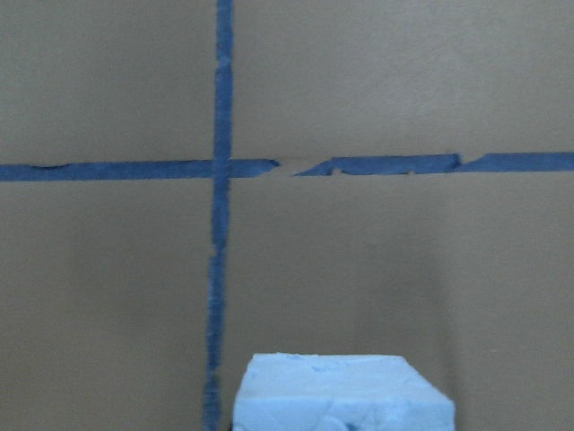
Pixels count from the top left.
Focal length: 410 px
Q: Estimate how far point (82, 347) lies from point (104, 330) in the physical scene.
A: 0.6 in
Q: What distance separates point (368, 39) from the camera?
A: 9.2 in
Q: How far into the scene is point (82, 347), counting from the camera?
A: 8.7 in
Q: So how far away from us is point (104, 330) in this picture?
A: 8.7 in
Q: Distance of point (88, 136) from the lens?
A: 9.3 in
